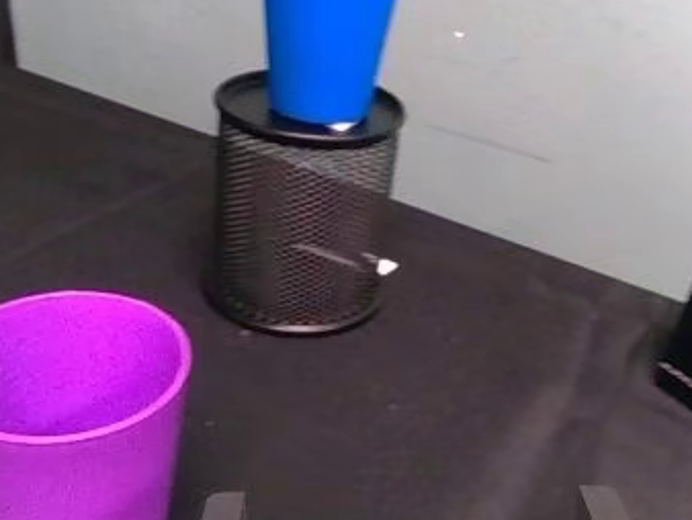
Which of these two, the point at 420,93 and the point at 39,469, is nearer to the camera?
the point at 39,469

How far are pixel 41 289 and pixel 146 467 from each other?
0.203 meters

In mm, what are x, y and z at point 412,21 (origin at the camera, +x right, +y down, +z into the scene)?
(62, -223, 751)

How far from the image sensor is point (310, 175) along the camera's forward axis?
330 millimetres

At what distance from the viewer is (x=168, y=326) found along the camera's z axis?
0.227 m

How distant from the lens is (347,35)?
31.7 cm

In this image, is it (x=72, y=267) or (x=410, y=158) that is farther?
(x=410, y=158)

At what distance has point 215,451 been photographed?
30.0 cm

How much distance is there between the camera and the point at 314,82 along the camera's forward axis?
329 millimetres

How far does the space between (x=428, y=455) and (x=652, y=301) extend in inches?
7.59

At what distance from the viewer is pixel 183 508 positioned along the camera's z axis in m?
0.276

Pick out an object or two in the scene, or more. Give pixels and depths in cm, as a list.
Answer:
- taller blue cup (336, 9): 31.0 cm
- short purple cup (64, 451): 18.0 cm

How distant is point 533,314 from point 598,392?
62 millimetres

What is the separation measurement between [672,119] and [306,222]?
0.440 meters

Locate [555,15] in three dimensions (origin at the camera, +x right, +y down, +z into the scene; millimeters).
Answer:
(178, -207, 678)

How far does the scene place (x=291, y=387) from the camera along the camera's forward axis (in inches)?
13.28

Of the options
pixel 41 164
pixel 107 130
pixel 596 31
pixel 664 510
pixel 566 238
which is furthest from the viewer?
pixel 566 238

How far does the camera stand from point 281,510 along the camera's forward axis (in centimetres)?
27.9
